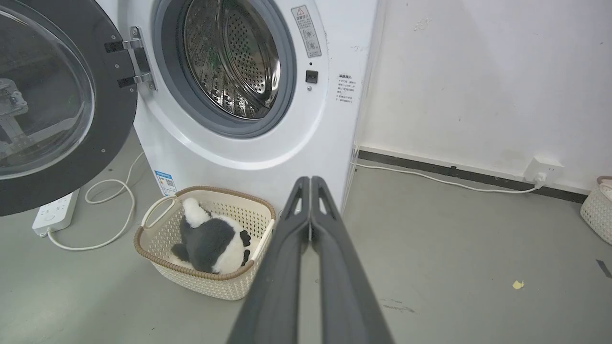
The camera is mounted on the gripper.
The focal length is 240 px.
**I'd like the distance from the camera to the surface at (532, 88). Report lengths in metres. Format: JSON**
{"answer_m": 0.733}

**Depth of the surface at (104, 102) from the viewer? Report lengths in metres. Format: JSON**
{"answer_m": 0.485}

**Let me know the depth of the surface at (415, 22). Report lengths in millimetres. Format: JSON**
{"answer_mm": 742}

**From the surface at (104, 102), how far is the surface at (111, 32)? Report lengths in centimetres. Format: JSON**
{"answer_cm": 14.2}

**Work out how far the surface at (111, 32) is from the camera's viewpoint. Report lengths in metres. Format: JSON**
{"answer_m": 0.457}

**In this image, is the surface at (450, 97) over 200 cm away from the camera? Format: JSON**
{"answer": false}

